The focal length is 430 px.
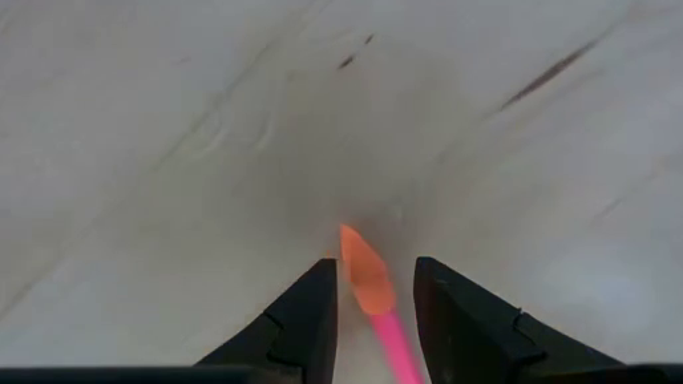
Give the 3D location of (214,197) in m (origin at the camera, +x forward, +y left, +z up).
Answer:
(0.113, 0.034, -0.001)

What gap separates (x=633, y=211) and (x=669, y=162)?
0.054 feet

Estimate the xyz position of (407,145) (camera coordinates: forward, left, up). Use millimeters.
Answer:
(115, -17, 12)

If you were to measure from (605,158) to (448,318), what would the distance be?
7.8 centimetres

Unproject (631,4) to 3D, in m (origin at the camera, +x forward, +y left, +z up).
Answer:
(0.112, -0.074, 0.048)

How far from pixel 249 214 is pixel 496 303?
0.07 m

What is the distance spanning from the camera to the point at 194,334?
0.400 feet

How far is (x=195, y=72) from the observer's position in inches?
4.14

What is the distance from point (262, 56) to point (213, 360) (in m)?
0.07

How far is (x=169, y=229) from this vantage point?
0.373 feet

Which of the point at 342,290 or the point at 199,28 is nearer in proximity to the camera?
the point at 199,28

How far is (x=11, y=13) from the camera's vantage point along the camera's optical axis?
0.321ft

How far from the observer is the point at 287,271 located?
120 mm

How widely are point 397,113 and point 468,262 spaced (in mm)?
48

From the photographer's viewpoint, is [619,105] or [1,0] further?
[619,105]

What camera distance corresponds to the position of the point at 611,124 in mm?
119

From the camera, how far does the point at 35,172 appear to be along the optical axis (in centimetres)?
10.7

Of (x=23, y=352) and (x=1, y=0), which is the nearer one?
(x=1, y=0)

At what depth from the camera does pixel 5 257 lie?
0.11 meters

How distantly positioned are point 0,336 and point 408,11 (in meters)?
0.14

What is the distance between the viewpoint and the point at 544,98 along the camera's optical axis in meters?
0.12
